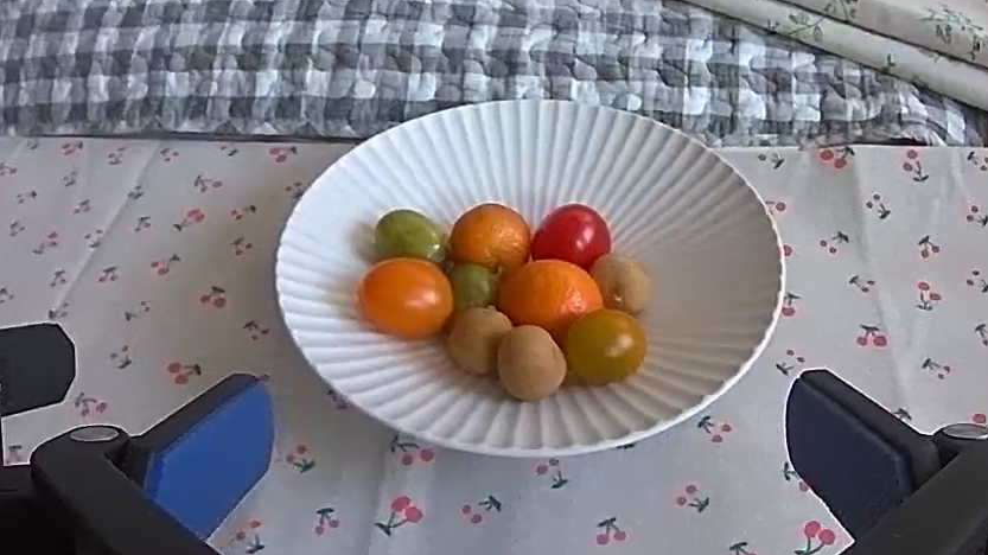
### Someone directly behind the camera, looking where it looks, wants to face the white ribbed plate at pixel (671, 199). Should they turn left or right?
Right.

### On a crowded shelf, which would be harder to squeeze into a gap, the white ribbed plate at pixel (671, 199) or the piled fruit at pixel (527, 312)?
The white ribbed plate.

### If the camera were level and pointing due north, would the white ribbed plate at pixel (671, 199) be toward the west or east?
East.

